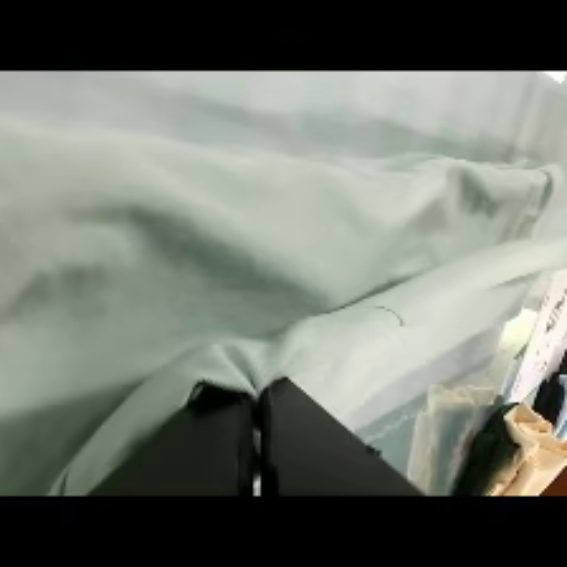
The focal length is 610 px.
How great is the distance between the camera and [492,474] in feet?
2.731
